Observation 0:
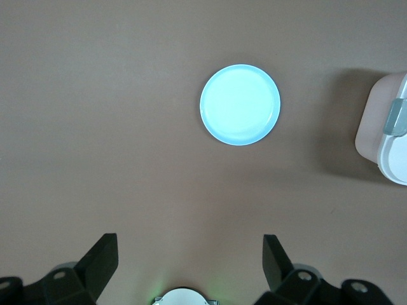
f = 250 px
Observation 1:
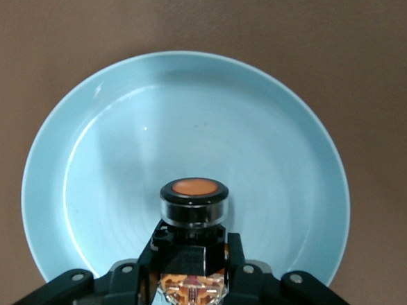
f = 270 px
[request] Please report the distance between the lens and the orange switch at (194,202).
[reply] The camera is separated from the orange switch at (194,202) by 12.1 cm.
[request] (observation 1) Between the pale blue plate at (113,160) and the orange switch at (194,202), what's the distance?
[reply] The orange switch at (194,202) lies at a distance from the pale blue plate at (113,160) of about 6.6 cm.
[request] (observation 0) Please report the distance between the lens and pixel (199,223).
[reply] From where the picture was taken, pixel (199,223) is about 65.9 cm away.
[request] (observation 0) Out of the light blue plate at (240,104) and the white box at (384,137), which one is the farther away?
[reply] Comparing how far the light blue plate at (240,104) and the white box at (384,137) are from the camera, the farther is the light blue plate.
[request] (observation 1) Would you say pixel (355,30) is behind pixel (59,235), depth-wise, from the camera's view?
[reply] no
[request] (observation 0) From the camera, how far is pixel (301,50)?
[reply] The camera sees pixel (301,50) at a depth of 55.2 cm.
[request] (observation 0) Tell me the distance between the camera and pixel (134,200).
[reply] The distance from the camera to pixel (134,200) comes out to 65.2 cm.
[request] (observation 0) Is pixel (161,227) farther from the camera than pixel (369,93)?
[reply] yes
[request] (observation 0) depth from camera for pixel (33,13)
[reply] The camera is separated from pixel (33,13) by 55.8 cm.
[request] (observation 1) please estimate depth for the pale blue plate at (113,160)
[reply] As far as I can tell, the pale blue plate at (113,160) is 16.1 cm from the camera.
